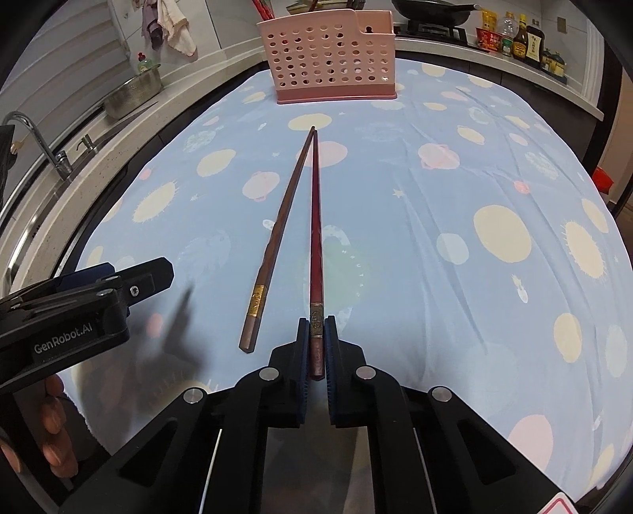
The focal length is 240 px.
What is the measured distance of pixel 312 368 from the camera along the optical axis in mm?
112

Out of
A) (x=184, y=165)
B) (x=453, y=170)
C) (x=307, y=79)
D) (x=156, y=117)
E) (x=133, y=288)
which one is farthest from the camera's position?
(x=156, y=117)

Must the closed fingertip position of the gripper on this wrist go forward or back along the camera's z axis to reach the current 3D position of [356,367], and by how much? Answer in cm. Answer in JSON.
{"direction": "back", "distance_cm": 4.9}

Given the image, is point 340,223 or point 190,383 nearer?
point 190,383

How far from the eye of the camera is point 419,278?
5.27 inches

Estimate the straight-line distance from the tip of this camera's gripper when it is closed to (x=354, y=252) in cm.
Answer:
5.4

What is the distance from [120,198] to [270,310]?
306 millimetres

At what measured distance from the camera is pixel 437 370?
10.4 cm

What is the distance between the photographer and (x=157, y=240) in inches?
7.47

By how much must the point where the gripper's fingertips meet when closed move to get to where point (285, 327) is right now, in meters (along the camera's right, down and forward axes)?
(-0.019, -0.003, 0.001)

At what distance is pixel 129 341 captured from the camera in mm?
138

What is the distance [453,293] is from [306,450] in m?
0.115

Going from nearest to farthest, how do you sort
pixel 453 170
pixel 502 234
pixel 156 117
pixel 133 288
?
pixel 133 288 → pixel 502 234 → pixel 453 170 → pixel 156 117

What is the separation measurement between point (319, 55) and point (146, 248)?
0.318 metres

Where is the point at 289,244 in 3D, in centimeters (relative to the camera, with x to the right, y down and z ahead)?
(-1.9, -1.4, 16.1)

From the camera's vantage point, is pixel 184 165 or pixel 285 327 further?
pixel 184 165

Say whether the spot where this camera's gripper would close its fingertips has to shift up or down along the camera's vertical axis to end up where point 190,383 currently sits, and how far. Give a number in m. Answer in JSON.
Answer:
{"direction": "down", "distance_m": 0.033}

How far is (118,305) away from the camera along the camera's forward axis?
0.065 m

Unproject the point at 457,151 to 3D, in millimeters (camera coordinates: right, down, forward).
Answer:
(138, -113, 195)

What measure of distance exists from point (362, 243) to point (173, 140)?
36.3 cm

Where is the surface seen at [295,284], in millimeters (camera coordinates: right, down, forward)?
(-13, 11, 144)

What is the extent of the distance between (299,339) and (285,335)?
3.1 centimetres

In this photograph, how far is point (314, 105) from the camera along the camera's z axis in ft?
0.959

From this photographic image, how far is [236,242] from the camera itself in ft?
0.557

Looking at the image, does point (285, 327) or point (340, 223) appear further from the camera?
point (340, 223)

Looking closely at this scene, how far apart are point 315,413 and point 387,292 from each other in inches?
2.95

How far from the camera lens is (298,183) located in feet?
0.635
